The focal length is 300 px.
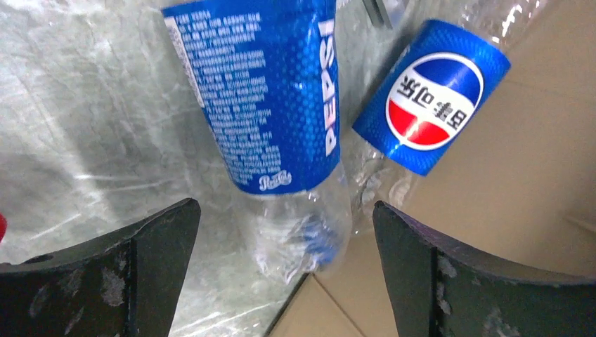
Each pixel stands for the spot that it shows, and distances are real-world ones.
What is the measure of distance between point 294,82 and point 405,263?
0.075 m

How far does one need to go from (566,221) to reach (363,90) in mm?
131

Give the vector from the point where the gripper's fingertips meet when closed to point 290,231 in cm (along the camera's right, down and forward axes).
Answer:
(0.3, 1.1, -0.7)

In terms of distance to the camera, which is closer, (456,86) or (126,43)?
(126,43)

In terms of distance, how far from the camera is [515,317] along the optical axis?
0.055 meters

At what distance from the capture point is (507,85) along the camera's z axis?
0.189m

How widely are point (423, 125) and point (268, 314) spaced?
0.210 metres

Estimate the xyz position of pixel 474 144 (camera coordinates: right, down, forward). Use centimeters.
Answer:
(11.3, -1.7, 19.3)

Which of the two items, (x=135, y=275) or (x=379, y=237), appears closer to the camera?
(x=135, y=275)

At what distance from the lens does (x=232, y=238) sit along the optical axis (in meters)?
0.201

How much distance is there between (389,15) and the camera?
0.167 metres

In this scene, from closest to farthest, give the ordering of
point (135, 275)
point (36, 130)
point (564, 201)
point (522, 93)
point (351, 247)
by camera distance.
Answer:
point (135, 275) < point (36, 130) < point (564, 201) < point (522, 93) < point (351, 247)

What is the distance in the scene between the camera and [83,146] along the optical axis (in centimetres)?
12.5

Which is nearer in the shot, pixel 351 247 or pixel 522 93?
pixel 522 93

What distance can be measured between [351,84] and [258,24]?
10.5 cm

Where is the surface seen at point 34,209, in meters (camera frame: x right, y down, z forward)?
(-0.110, 0.016, 0.126)

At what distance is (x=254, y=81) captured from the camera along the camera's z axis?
4.29 inches

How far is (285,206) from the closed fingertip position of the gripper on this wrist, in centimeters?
1.5

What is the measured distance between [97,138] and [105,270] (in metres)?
0.073

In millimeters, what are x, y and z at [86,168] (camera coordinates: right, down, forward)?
(-91, -1, 130)

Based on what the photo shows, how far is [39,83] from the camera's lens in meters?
0.108

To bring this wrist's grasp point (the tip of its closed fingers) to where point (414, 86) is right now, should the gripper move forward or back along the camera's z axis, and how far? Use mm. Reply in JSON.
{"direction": "forward", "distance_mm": 21}

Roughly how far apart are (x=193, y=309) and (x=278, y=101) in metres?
0.172

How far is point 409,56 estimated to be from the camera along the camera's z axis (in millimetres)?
177

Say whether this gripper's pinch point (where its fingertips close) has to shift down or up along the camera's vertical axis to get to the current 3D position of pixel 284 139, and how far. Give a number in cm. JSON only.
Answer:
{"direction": "up", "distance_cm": 3.0}

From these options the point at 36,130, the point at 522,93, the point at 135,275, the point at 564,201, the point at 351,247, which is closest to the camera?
the point at 135,275

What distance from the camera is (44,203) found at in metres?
0.127
